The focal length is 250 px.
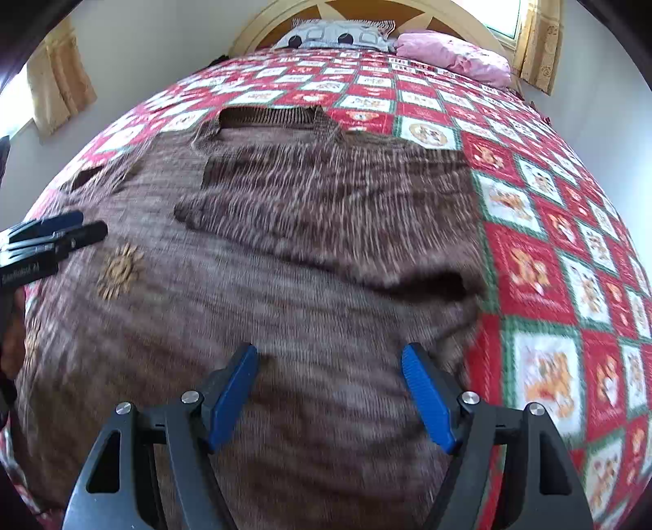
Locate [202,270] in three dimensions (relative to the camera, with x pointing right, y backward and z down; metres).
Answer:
(-0.081, -0.147, -0.006)

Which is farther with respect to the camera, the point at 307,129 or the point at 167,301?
the point at 307,129

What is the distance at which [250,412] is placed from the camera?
3.91 inches

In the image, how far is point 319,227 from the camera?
0.516 ft

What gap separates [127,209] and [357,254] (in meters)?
0.23

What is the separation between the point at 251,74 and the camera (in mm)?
501

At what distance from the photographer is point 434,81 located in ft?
1.58

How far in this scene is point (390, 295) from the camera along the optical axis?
0.429ft

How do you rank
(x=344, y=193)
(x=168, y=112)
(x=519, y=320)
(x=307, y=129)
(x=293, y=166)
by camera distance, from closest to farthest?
(x=519, y=320) < (x=344, y=193) < (x=293, y=166) < (x=307, y=129) < (x=168, y=112)

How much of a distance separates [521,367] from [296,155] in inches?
9.25

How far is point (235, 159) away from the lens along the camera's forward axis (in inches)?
7.57

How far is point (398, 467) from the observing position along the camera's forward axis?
82 millimetres

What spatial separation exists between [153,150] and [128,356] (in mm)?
285

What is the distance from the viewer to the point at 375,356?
4.43 inches

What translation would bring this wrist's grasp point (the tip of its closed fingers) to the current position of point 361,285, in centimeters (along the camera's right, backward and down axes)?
(1.7, -0.6, -3.4)

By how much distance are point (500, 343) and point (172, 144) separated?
0.40m

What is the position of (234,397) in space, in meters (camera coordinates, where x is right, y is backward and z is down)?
(-0.035, -0.080, 0.043)

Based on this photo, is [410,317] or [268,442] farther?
[410,317]

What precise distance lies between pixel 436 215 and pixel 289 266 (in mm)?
109

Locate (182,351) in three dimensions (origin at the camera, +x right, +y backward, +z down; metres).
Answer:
(-0.080, -0.117, 0.039)

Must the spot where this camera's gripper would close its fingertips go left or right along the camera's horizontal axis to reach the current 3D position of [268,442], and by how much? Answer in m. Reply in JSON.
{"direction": "left", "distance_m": 0.028}

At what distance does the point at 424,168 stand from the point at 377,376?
178 mm

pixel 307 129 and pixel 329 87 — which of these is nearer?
pixel 307 129

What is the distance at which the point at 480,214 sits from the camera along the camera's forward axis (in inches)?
7.36

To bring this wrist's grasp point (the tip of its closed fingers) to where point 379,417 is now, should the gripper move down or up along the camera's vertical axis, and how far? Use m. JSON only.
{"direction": "down", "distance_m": 0.023}

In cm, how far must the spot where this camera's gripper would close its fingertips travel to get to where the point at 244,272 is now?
6.8

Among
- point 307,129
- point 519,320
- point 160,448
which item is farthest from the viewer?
point 307,129
